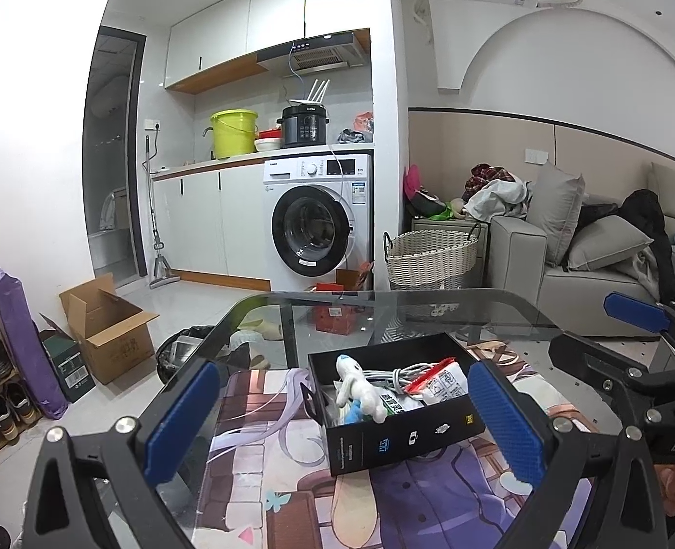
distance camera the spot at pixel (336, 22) 135.6 centimeters
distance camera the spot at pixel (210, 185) 184.3 centimeters
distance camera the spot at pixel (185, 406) 8.0 centimeters
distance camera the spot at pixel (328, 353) 33.8 centimeters
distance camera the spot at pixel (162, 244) 212.7 centimeters
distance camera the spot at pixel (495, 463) 22.4 centimeters
